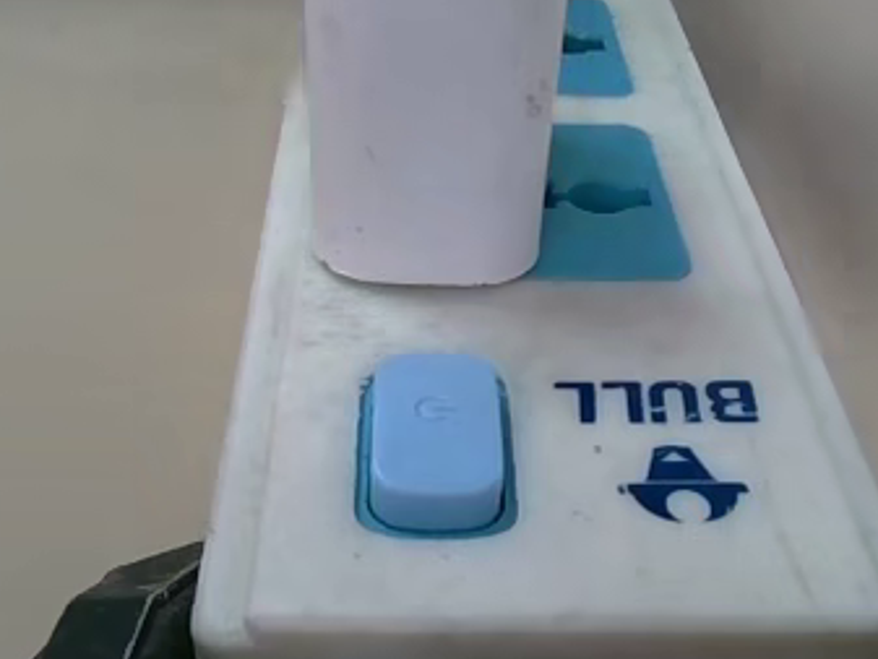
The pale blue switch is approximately 1.0 centimetres in width.
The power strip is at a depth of 7.8 centimetres.
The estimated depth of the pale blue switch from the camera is 8.2 centimetres.
